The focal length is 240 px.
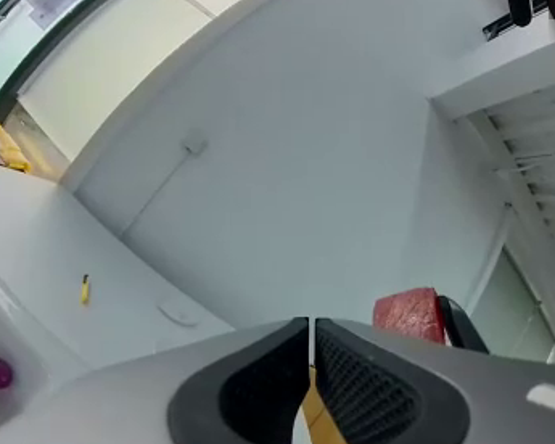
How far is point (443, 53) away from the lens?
125.0 centimetres

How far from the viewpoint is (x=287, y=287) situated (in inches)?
44.73

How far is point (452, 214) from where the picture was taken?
4.342ft

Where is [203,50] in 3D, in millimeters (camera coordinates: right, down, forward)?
(-367, -792, 978)

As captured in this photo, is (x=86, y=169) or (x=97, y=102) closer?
(x=86, y=169)

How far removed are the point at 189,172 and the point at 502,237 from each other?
7.132 feet

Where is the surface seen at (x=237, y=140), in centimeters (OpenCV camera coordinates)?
(-18.4, -36.0, 104.9)

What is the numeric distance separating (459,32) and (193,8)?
78.95 inches

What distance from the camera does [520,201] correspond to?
4.373 feet

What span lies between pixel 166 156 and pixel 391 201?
113.4cm

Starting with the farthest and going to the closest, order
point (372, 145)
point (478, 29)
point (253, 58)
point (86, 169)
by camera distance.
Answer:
point (478, 29), point (372, 145), point (253, 58), point (86, 169)

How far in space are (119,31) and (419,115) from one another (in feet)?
6.46

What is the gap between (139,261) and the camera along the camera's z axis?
0.90 metres

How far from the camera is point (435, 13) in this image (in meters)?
1.23

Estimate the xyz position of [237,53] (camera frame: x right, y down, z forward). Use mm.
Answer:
(-211, -797, 1014)

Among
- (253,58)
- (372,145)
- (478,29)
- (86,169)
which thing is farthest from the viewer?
(478,29)

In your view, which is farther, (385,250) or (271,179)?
(385,250)

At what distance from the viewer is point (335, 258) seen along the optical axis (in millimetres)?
1175

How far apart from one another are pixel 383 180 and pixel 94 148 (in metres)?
1.39

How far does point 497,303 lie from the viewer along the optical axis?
5.594 ft

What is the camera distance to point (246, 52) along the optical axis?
1.02m

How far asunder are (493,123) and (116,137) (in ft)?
7.49

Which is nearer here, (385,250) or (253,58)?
(253,58)
